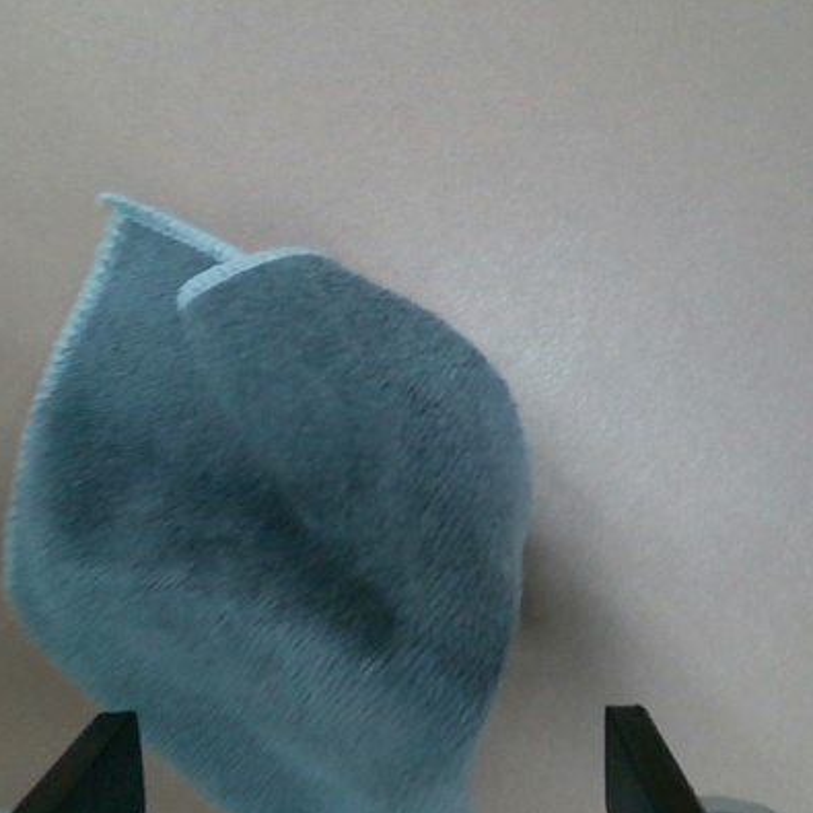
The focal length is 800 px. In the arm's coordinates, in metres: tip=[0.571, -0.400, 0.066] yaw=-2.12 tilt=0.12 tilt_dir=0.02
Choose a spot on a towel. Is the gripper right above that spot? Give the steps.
Towel: pixel (270, 507)
Where the gripper would land: (384, 695)
Offset right in the image ~ -0.034 m
Offset up in the image ~ 0.039 m
Image right, in the arm's axes = (cos(yaw), sin(yaw)) = (cos(-2.12), sin(-2.12)) = (-0.522, -0.853)
Image up, in the arm's axes = (-sin(yaw), cos(yaw)) = (0.853, -0.522)
Move = offset right * image right + offset up * image up = -0.034 * (-0.522, -0.853) + 0.039 * (0.853, -0.522) = (0.051, 0.009) m
New position = tip + move = (0.571, -0.400) + (0.051, 0.009) = (0.622, -0.391) m
Distance to move = sqrt(0.051**2 + 0.009**2) = 0.052 m
Lined up (within 0.02 m)? 0.052 >= 0.02, so no
